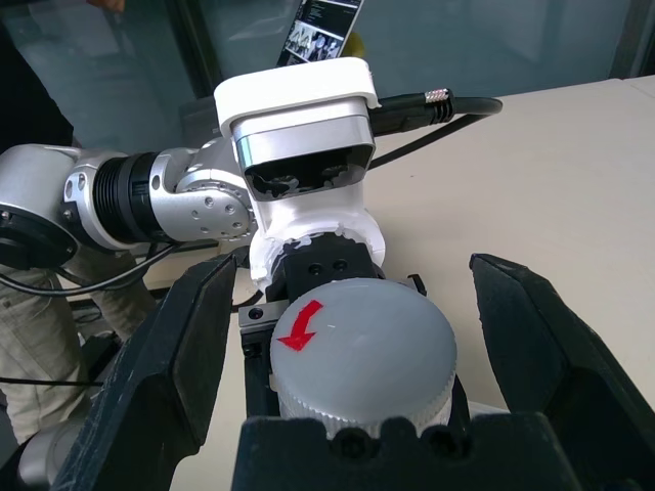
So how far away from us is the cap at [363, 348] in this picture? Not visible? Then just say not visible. 10.1 centimetres
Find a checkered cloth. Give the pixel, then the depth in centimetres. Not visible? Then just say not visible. not visible
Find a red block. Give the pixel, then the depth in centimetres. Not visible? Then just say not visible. not visible
